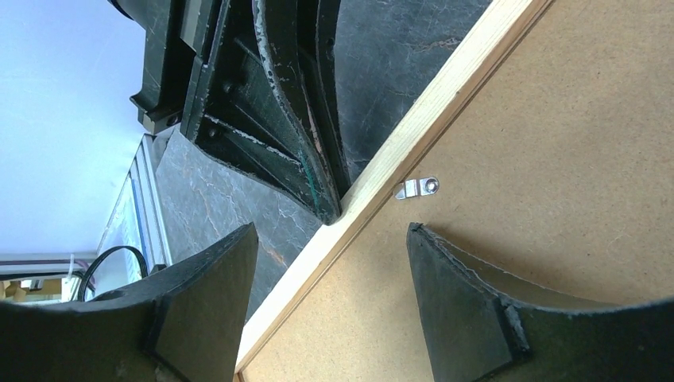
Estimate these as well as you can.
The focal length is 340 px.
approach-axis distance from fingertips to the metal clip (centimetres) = 2
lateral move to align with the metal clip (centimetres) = 4 right
